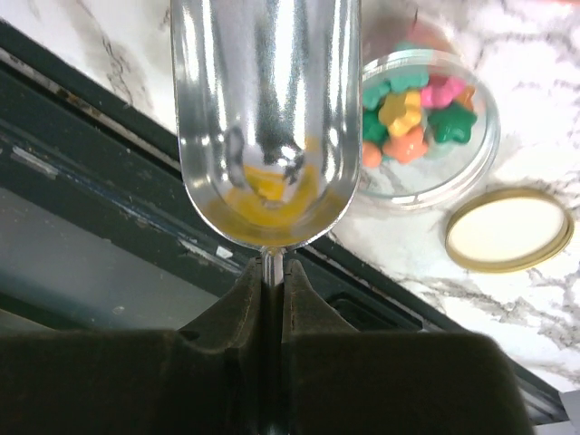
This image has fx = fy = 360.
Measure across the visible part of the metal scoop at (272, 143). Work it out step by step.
Physical size ~ 6.2 cm
Opposite edges: (179, 143), (359, 143)
Size in pixels = 359 - 179 = 180 px
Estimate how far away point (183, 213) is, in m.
0.32
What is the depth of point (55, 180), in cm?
30.2
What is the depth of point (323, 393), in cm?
3.1
